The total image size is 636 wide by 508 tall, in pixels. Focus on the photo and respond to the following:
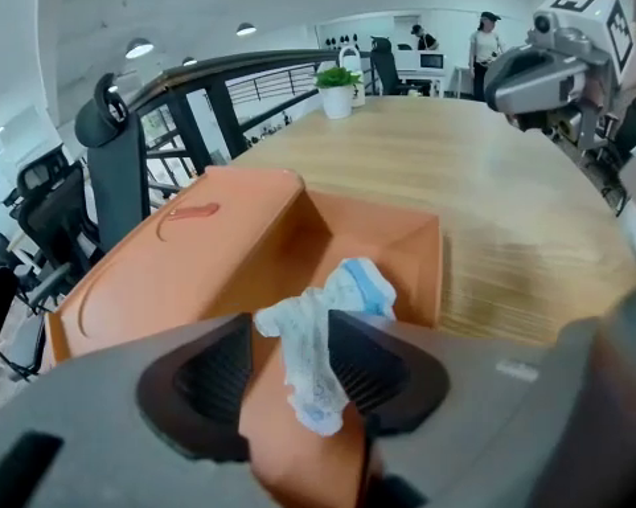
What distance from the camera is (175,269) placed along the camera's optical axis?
133 millimetres

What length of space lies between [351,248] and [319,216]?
0.161ft

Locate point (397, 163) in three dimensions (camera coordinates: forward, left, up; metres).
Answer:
(0.321, -0.144, 0.154)

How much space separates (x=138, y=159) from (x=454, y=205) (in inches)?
24.50

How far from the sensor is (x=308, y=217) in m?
0.216

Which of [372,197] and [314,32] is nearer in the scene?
[372,197]

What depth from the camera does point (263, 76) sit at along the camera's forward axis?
5.049m

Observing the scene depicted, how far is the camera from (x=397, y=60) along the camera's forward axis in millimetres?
1697

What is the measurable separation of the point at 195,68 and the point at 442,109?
2.592ft

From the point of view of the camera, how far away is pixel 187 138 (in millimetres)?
431

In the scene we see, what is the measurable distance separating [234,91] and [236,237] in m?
8.929

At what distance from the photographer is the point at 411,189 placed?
27.0 centimetres

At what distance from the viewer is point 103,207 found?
17.98 inches

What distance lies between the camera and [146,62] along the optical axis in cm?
275.2

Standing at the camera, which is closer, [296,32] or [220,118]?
[220,118]

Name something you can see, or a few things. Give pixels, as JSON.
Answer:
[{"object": "open drawer", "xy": [410, 259]}]

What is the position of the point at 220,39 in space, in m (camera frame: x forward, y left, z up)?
(3.553, 2.902, 6.714)

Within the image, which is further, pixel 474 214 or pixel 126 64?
pixel 126 64
